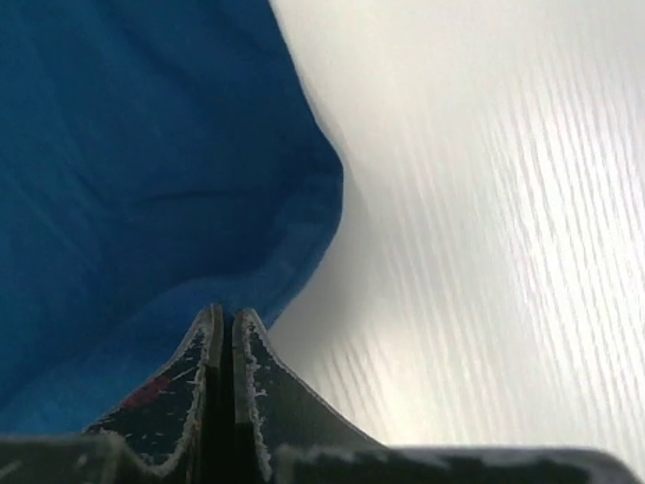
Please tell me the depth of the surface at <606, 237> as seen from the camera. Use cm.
roughly 23.3 centimeters

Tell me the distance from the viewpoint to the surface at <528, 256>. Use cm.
roughly 23.9 centimeters

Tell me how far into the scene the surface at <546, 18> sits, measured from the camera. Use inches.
roughly 9.0 inches

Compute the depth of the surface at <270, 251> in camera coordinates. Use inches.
roughly 10.0 inches

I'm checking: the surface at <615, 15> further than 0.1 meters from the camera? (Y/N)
Y

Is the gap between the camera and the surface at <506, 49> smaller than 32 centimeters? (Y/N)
Y

